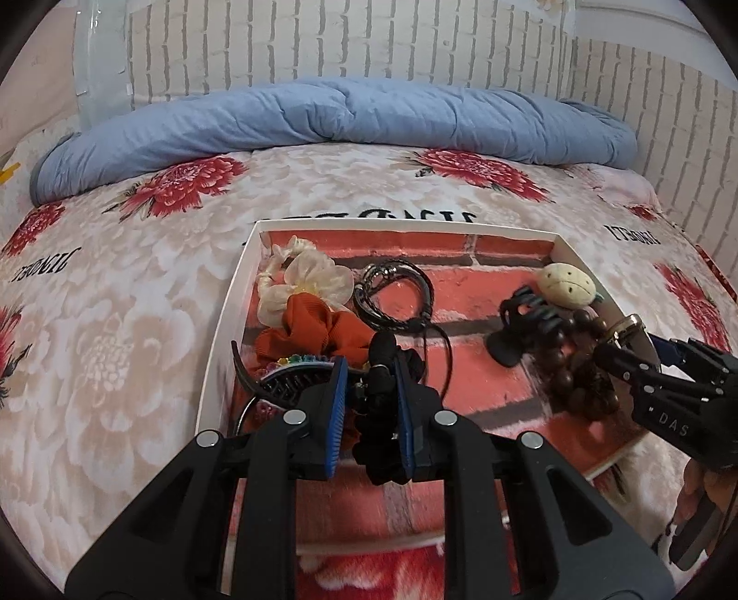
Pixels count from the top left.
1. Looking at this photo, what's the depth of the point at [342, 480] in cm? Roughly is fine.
around 12 cm
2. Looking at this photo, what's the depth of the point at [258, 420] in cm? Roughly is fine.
around 14 cm
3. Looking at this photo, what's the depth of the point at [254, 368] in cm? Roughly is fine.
around 17 cm
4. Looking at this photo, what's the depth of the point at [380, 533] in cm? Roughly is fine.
around 10 cm
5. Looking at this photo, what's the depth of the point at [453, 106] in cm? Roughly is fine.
around 56 cm
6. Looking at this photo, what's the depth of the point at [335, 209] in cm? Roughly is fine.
around 33 cm
